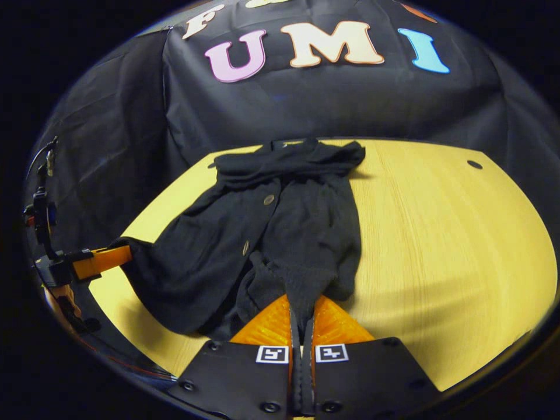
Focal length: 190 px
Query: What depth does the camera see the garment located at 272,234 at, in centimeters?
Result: 26.5
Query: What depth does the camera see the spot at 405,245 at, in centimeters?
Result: 20.5
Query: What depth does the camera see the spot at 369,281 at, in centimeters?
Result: 18.1
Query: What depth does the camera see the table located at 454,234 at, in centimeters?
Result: 18.9
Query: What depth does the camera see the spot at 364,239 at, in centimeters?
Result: 23.2
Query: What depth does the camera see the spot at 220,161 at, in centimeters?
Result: 43.1
